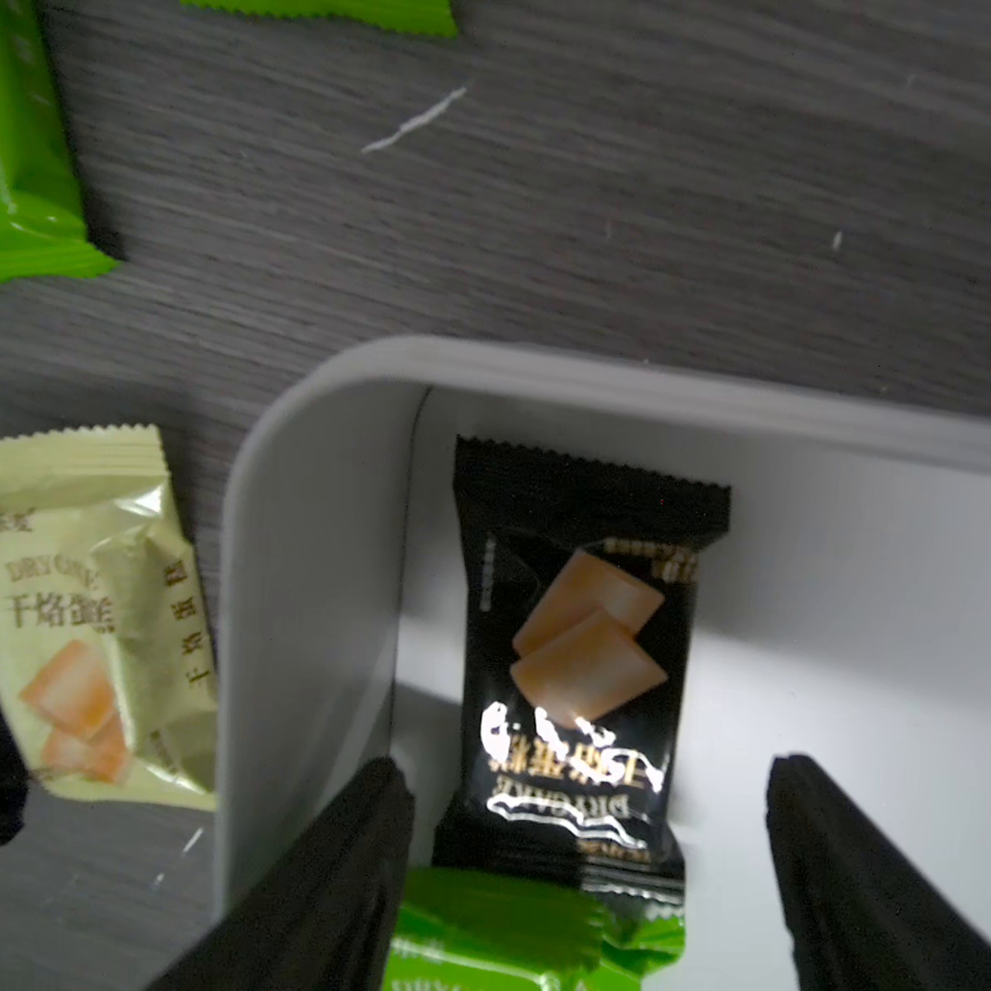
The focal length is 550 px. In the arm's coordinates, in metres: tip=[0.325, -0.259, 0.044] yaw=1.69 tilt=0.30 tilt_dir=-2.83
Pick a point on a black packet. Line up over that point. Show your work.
Black packet: pixel (576, 653)
Going straight down, the gripper lands at: (573, 743)
Error right in the image ≈ 0.000 m
Error up in the image ≈ 0.018 m
Image right, in the arm's axes = (cos(yaw), sin(yaw)) = (cos(1.69), sin(1.69)) = (-0.119, 0.993)
Image up, in the arm's axes = (-sin(yaw), cos(yaw)) = (-0.993, -0.119)
Move = error right × image right + error up × image up = 0.000 × (-0.119, 0.993) + 0.018 × (-0.993, -0.119) = (-0.018, -0.002) m
Goal = tip + move = (0.325, -0.259) + (-0.018, -0.002) = (0.307, -0.261) m
Length of the move = √((-0.018)² + (-0.002)²) = 0.018 m
Lined up to begin with (within 0.02 m)? 0.018 < 0.02, so yes
